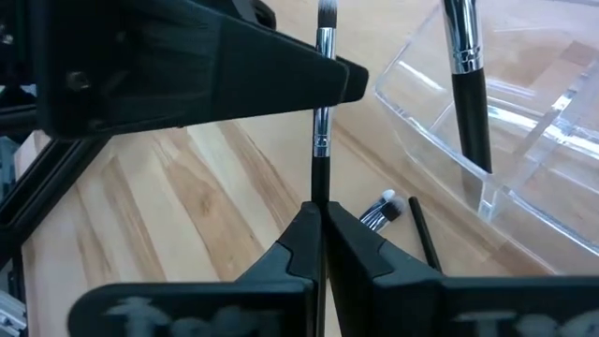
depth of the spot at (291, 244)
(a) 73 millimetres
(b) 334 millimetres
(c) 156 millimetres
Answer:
(a) 73 millimetres
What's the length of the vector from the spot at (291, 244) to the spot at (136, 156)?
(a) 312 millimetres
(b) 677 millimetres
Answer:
(a) 312 millimetres
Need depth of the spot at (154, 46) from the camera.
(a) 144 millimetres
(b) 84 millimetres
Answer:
(b) 84 millimetres
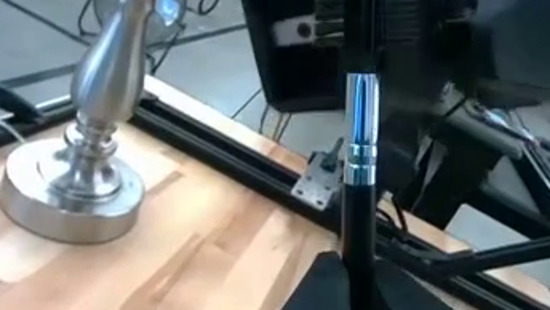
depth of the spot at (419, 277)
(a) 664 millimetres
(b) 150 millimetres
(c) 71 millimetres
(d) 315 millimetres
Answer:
(a) 664 millimetres
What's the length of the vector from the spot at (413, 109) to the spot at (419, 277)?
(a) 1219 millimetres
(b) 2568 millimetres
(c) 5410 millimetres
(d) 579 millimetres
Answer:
(d) 579 millimetres
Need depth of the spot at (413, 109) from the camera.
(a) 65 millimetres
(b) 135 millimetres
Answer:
(b) 135 millimetres
